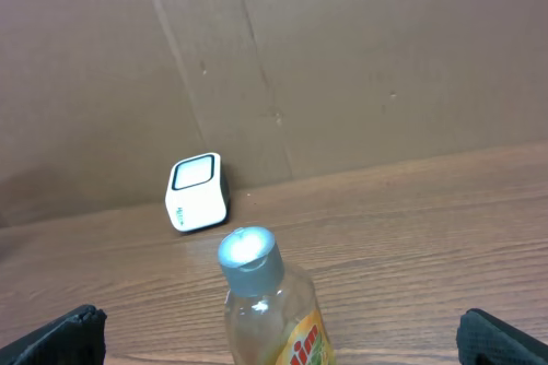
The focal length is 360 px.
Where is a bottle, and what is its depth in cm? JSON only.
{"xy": [276, 331], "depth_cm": 18.6}
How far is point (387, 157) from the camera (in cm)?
59.9
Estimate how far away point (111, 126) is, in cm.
68.3
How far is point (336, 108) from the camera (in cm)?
57.7
